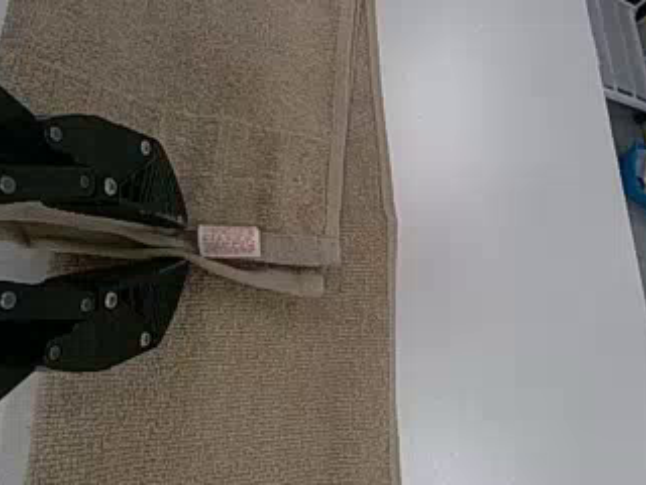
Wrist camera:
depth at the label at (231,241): 20 centimeters
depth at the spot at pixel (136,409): 19 centimeters
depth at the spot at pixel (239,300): 21 centimeters
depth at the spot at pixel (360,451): 22 centimeters
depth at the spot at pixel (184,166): 22 centimeters
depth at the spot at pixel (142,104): 22 centimeters
